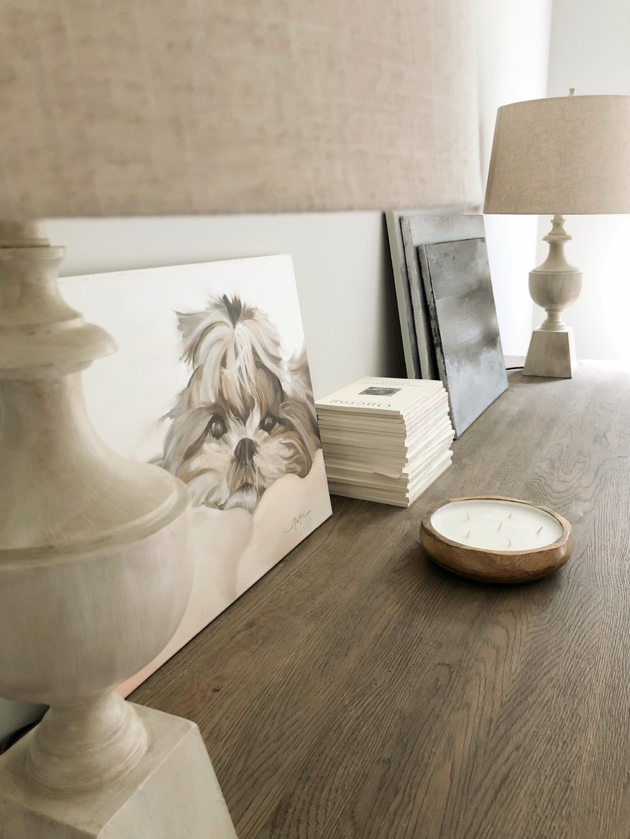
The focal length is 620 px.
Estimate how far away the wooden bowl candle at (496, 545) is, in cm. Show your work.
Opposite edges: (419, 539), (572, 539)
Real size ≈ 21.5 cm
Size in the image = 572 − 419 = 153 px
Distance = focal length × real size / size in the image = 620 × 21.5 / 153 = 87.1 cm
